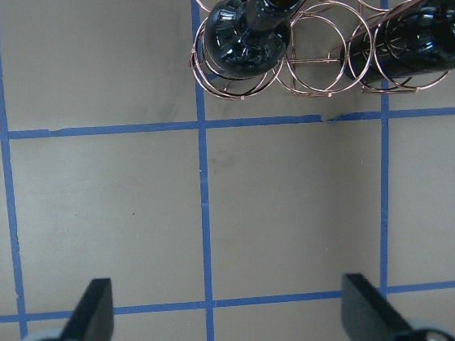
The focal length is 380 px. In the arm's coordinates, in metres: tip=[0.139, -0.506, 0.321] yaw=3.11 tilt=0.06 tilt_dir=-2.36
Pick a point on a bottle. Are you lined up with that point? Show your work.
Bottle: pixel (247, 27)
Where the gripper would land: (196, 178)
Gap right in the picture ≈ 0.033 m
Gap up in the picture ≈ 0.138 m
Picture right, in the arm's axes = (cos(yaw), sin(yaw)) = (cos(3.11), sin(3.11)) = (-1.000, 0.032)
Picture up, in the arm's axes = (-sin(yaw), cos(yaw)) = (-0.032, -1.000)
Move = gap right × picture right + gap up × picture up = 0.033 × (-1.000, 0.032) + 0.138 × (-0.032, -1.000) = (-0.037, -0.137) m
New position = tip + move = (0.139, -0.506) + (-0.037, -0.137) = (0.102, -0.643) m
Distance to move = √((-0.037)² + (-0.137)²) = 0.142 m
Lined up (within 0.02 m)? 0.142 ≥ 0.02, so no
